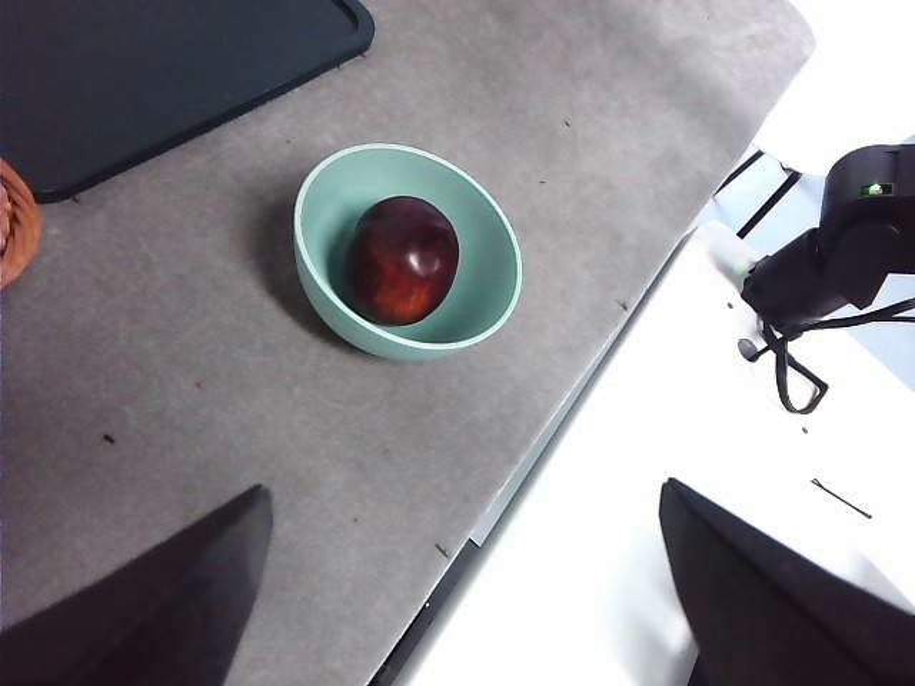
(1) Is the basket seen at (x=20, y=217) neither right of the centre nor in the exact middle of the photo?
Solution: yes
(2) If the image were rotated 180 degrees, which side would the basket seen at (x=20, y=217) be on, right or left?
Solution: right
